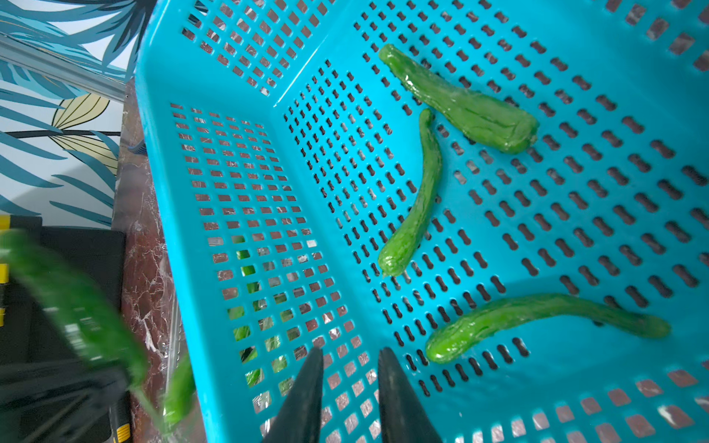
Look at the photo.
Which way must the camera pan, right or left, for the green pepper @ (488, 120) to arrive at the middle of the frame?
right
Which border of the image, right or left, is farther from the green pepper @ (488, 120)?
left
